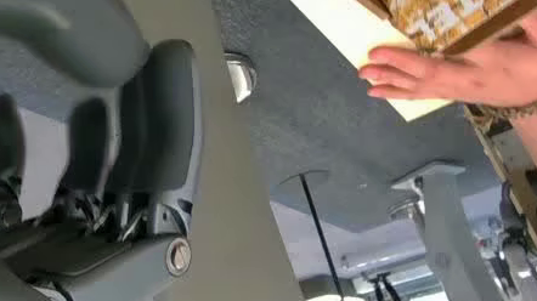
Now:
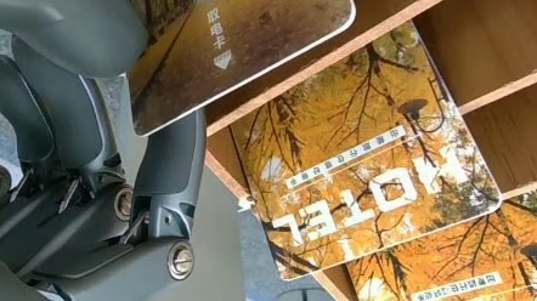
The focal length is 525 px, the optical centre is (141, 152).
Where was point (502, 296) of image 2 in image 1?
out of view
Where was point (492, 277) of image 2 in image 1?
out of view
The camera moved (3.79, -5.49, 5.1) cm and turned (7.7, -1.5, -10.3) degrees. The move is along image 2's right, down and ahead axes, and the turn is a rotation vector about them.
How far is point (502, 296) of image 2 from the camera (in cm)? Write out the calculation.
Match in image 1: out of view, so can't triangulate
Estimated depth ≈ 13.1 cm
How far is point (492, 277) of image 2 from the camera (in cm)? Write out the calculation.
Match in image 1: out of view, so can't triangulate
Estimated depth ≈ 13.4 cm
